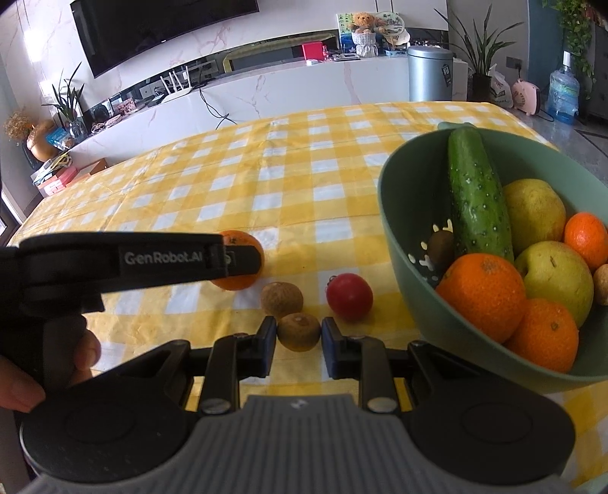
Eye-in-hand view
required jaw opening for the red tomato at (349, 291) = 2.9 cm
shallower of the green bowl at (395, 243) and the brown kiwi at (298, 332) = The green bowl
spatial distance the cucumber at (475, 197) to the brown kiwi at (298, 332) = 12.6 cm
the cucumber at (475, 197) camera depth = 14.3 cm
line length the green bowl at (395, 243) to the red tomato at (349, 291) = 6.9 cm
